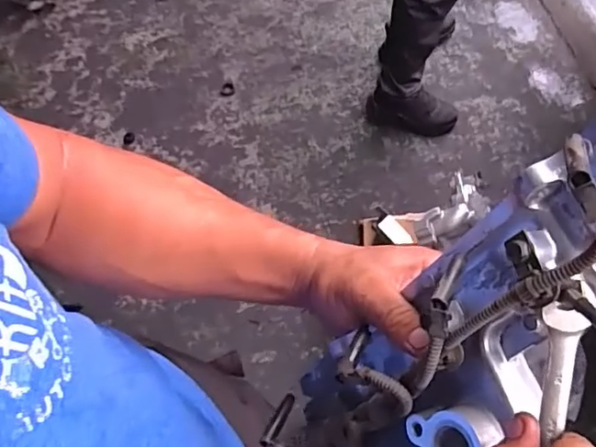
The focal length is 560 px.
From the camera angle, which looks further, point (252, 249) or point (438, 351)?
point (252, 249)

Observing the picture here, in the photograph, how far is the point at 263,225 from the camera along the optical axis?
0.411m

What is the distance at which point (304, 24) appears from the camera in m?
1.840

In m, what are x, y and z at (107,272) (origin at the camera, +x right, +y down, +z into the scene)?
(-0.127, 0.034, 0.413)

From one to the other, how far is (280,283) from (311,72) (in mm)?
1413

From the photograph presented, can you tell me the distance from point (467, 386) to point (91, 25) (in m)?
1.885

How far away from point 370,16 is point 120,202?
1558 millimetres

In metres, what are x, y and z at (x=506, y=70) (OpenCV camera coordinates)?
(0.665, -0.487, 1.674)

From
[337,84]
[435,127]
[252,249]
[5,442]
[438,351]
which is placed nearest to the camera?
[5,442]

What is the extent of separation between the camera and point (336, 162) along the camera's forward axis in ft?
5.245

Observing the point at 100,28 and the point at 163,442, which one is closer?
the point at 163,442

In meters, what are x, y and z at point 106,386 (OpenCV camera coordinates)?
(-0.099, 0.087, 0.319)

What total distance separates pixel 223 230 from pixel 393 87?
1224 mm

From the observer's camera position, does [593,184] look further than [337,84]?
No

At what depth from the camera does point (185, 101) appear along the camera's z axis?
1758 millimetres

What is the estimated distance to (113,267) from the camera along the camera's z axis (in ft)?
1.339

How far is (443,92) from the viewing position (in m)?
1.647

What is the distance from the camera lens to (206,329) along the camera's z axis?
1406 millimetres

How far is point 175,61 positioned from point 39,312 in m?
1.639

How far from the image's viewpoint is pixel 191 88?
5.760ft

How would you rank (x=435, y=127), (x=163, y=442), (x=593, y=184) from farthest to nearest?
(x=435, y=127), (x=163, y=442), (x=593, y=184)

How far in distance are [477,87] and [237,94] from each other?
2.409 ft

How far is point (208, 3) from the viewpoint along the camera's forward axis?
1.891 metres
